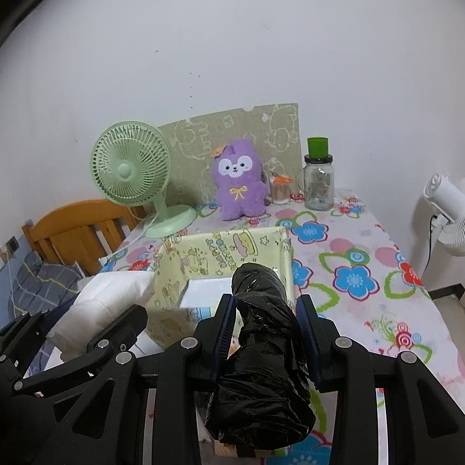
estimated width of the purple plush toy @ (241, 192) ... 12.3 centimeters
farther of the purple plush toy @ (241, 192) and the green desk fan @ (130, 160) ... the purple plush toy
